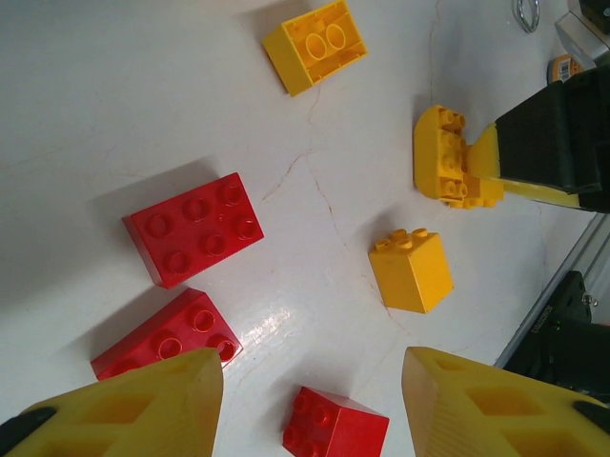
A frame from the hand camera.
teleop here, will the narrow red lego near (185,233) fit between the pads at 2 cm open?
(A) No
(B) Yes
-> (A)
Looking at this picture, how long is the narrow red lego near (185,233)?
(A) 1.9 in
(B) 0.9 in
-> (A)
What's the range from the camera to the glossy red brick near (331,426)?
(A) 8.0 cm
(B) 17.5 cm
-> (B)
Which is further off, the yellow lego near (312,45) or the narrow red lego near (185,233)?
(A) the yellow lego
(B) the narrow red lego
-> (A)
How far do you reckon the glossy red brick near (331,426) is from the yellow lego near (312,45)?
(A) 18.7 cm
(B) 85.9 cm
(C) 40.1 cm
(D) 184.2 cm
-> (A)
